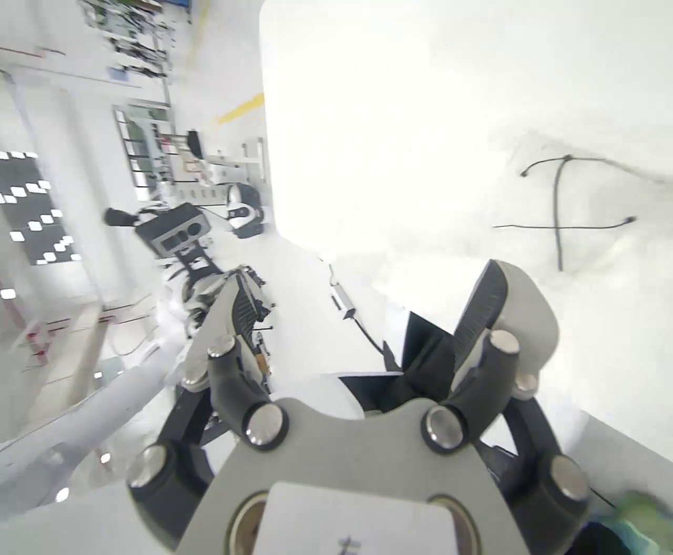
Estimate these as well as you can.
Along the camera's viewing axis, the spot at pixel (516, 293) is 8.0 centimeters out.
The distance between the lens and the spot at pixel (437, 391) is 68.5 centimeters.
From the lens, the spot at pixel (485, 498) is about 5.0 centimeters away.
